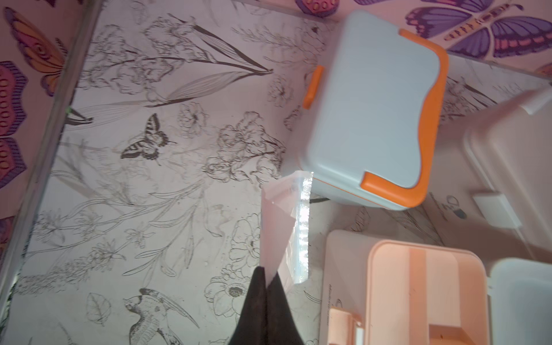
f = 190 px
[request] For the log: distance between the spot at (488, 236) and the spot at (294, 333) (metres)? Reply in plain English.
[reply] A straight line from the spot at (488, 236) to the spot at (294, 333) would be 0.404 m long.
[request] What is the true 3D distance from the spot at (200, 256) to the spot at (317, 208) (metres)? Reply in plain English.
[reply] The Euclidean distance from the spot at (200, 256) to the spot at (317, 208) measures 0.218 m.
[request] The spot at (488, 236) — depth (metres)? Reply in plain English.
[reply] The depth of the spot at (488, 236) is 0.292 m.
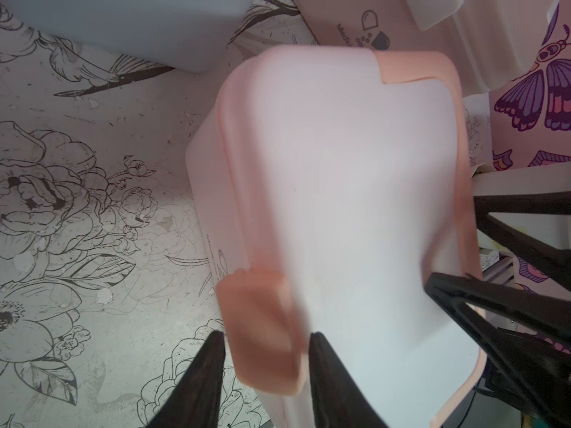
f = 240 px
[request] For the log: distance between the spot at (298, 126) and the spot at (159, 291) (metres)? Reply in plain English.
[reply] A straight line from the spot at (298, 126) to the spot at (159, 291) would be 0.187 m long.
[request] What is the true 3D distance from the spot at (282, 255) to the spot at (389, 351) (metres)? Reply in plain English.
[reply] The Euclidean distance from the spot at (282, 255) to the spot at (389, 351) measures 0.079 m.
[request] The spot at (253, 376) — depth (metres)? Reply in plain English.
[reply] The depth of the spot at (253, 376) is 0.100 m.
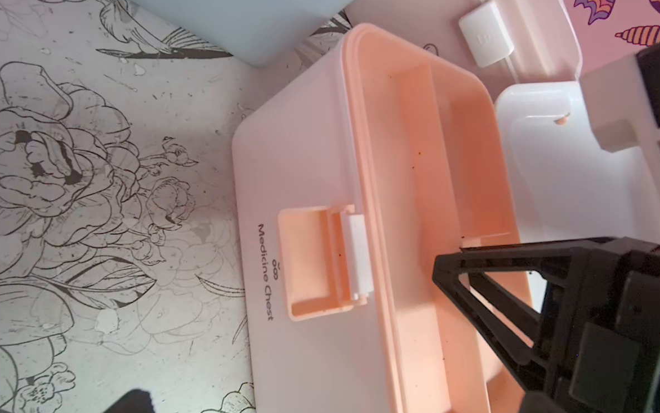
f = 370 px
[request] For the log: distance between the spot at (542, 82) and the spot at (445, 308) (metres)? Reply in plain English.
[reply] A straight line from the spot at (542, 82) to the spot at (445, 308) would be 0.221 m long.
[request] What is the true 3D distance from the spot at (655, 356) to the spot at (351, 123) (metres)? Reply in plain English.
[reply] The Euclidean distance from the spot at (655, 356) to the spot at (351, 123) measures 0.138 m.
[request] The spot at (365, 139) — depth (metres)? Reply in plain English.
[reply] The depth of the spot at (365, 139) is 0.172 m.
